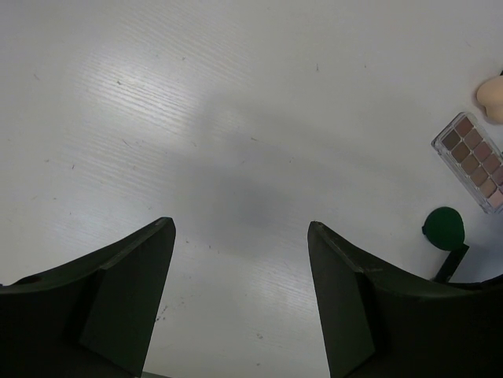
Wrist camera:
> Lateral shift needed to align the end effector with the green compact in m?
Looks like 0.240 meters right.
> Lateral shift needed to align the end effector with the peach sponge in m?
Looks like 0.260 meters right.
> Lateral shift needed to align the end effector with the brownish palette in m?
Looks like 0.266 meters right.
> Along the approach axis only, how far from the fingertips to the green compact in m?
0.122 meters.
